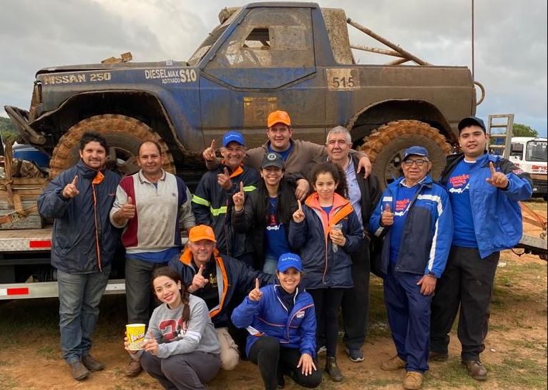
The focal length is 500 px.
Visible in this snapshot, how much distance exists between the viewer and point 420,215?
364 cm

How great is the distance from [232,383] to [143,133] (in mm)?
2338

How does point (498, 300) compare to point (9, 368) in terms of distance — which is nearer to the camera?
point (9, 368)

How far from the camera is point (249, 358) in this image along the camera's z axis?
3473 mm

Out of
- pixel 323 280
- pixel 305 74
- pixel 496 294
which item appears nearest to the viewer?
pixel 323 280

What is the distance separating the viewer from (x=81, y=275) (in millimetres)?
3719

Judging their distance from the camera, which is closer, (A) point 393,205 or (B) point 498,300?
(A) point 393,205

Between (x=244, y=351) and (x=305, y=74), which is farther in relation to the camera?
(x=305, y=74)

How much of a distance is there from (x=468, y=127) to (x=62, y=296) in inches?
129

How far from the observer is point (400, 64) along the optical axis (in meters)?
5.99

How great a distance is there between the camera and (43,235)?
4.04m

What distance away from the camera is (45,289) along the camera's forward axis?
4051 mm

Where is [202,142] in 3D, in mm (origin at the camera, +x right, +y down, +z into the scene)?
(-723, -531, 5098)

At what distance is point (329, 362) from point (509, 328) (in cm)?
234

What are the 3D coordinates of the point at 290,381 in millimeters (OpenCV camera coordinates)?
(126, 1400, 3762)

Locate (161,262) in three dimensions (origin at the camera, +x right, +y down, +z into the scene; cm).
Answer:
(-86, 52, 385)

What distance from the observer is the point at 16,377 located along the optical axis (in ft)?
12.6

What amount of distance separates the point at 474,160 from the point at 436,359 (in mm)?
1669

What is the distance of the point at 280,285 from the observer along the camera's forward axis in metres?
3.43

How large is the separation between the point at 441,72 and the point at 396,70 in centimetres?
56

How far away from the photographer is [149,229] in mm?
3791

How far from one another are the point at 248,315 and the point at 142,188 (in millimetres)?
1275

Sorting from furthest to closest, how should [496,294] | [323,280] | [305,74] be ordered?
[496,294]
[305,74]
[323,280]
